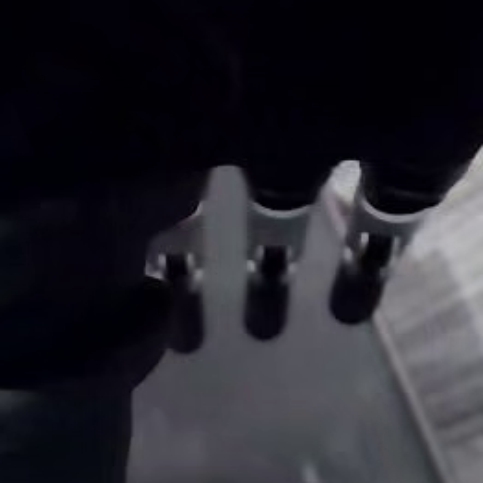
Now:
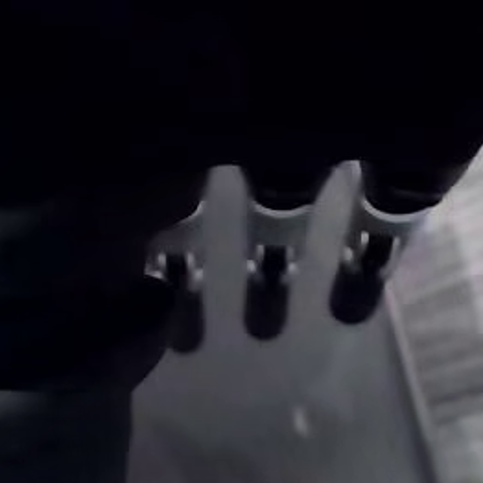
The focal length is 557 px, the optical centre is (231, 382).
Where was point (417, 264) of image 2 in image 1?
[408, 291]
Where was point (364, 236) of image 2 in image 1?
on the gripper
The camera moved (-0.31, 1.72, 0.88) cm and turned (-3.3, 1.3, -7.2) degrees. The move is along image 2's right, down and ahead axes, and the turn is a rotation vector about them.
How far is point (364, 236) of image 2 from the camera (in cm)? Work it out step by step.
Same point in image 1: it moves with the camera, so can't triangulate
Depth ≈ 15.7 cm
